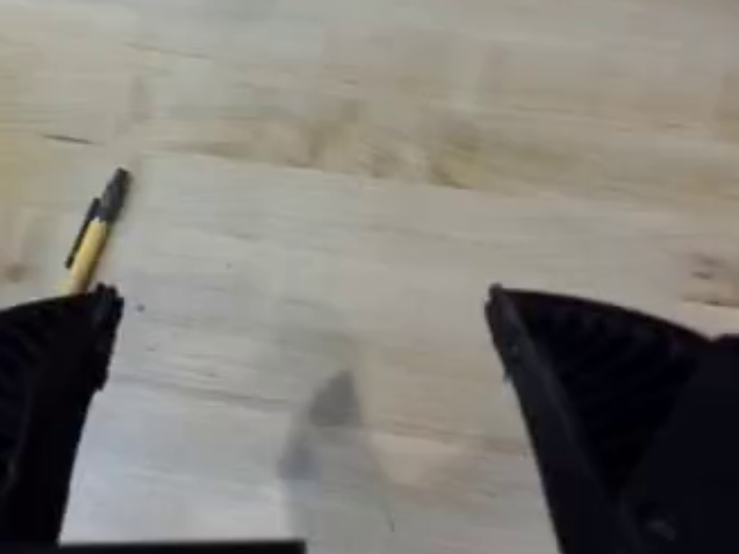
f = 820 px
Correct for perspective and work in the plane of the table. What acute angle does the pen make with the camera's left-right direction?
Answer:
~71 deg
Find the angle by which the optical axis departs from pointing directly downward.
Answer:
~14 deg
